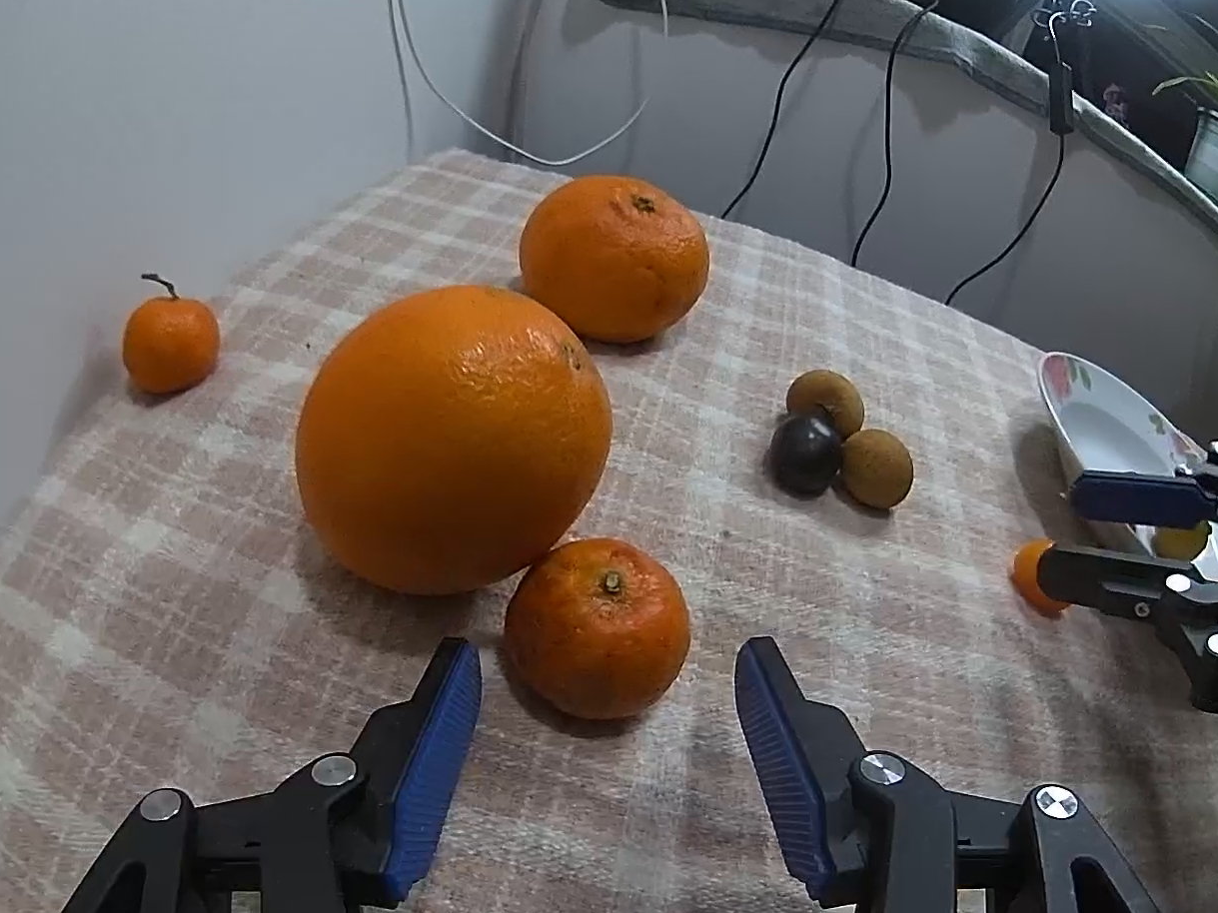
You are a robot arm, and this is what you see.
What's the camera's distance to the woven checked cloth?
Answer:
158 mm
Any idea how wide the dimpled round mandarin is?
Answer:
38 mm
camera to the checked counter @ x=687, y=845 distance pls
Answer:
112 mm
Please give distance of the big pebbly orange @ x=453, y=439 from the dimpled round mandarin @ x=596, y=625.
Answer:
44 mm
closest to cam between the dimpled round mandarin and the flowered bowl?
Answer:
The dimpled round mandarin
